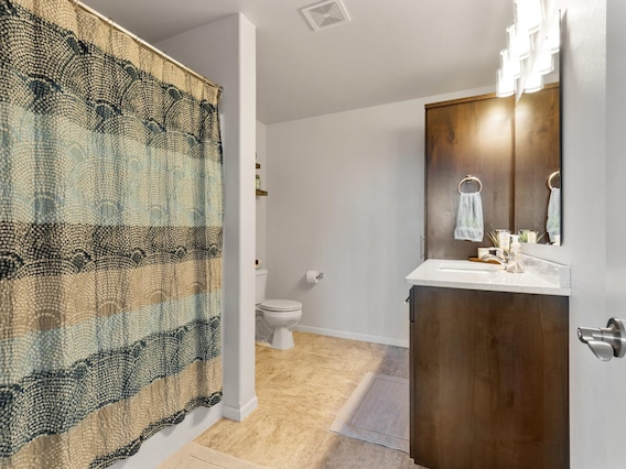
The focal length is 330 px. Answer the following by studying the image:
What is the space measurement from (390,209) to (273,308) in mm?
1423

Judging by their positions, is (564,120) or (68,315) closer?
(68,315)

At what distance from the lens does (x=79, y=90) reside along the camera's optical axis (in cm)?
114

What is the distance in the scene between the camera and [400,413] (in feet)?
6.54

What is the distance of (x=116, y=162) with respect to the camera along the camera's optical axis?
1271 millimetres

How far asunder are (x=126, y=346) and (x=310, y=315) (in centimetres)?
234

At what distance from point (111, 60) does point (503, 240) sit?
2.23 meters

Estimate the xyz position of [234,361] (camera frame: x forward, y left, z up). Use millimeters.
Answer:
(1864, 451, -723)

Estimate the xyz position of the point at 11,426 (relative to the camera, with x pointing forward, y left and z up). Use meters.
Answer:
(0.94, 0.90, -0.57)

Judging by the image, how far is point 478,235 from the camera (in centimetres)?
245

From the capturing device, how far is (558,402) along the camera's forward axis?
132 centimetres

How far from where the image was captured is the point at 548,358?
133cm

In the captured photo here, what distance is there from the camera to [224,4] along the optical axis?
1744 millimetres

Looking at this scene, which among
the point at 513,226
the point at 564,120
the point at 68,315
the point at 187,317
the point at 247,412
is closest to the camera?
the point at 68,315

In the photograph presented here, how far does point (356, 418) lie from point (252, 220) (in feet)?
4.26

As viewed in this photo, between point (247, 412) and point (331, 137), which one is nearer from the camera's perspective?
point (247, 412)

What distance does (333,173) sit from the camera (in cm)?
341

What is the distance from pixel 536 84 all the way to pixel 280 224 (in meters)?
2.54

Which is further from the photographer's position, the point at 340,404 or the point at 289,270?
the point at 289,270

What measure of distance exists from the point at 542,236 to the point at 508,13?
1.26 m

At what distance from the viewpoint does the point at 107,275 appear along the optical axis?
1.23 meters

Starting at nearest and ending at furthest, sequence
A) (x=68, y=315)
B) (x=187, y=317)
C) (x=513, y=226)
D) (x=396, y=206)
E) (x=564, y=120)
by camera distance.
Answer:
(x=68, y=315)
(x=564, y=120)
(x=187, y=317)
(x=513, y=226)
(x=396, y=206)

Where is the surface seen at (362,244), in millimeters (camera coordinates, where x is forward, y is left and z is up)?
(3289, -475, -103)
